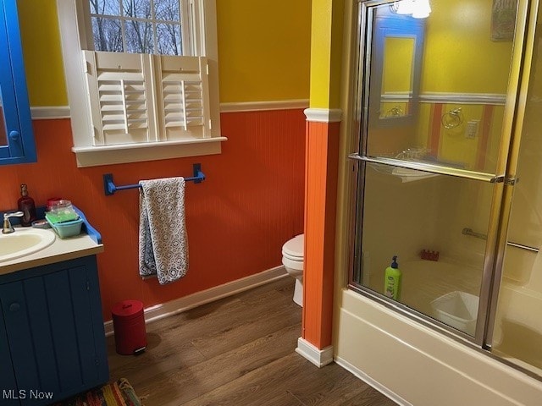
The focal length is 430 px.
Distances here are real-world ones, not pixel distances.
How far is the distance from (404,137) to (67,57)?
163 centimetres

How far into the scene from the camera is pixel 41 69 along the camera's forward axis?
1970mm

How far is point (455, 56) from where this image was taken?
2139 mm

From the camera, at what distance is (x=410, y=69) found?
2125 millimetres

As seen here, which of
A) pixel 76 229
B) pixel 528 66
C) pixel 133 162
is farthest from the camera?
pixel 133 162

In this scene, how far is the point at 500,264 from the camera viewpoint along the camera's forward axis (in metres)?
1.52

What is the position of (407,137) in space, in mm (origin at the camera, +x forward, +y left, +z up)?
(2025, -646, 310)

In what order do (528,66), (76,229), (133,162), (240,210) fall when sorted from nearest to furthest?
1. (528,66)
2. (76,229)
3. (133,162)
4. (240,210)

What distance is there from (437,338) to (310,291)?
2.19ft

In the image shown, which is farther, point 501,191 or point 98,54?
point 98,54

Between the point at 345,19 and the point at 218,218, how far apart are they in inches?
57.1

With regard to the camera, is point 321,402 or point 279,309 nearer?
point 321,402

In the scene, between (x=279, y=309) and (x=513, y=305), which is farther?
(x=279, y=309)

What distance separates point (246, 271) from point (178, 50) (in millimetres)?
1505

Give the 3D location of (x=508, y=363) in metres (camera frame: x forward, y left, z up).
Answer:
(1.52, -0.84, -0.57)

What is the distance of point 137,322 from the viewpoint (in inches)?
88.8

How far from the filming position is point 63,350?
71.5 inches

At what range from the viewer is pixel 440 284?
2.28 metres

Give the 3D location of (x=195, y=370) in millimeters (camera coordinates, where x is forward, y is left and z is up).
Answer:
(2172, 384, -847)

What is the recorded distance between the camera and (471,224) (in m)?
2.29

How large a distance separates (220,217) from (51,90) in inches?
47.8

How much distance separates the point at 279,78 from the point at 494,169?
1606 mm

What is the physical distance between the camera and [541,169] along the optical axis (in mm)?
2070
